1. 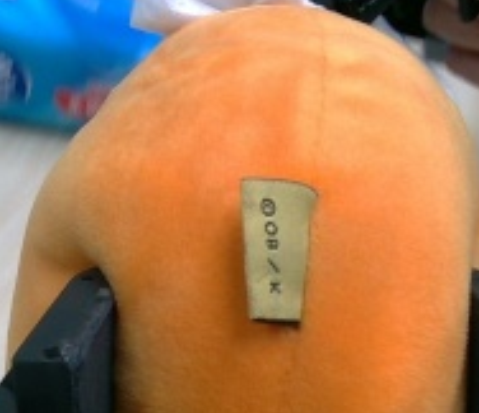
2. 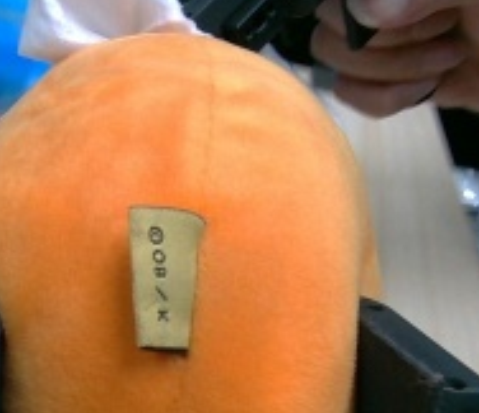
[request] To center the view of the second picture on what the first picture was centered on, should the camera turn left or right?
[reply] left
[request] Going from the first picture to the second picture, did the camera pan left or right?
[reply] right
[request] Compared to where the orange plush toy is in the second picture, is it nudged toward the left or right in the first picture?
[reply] right
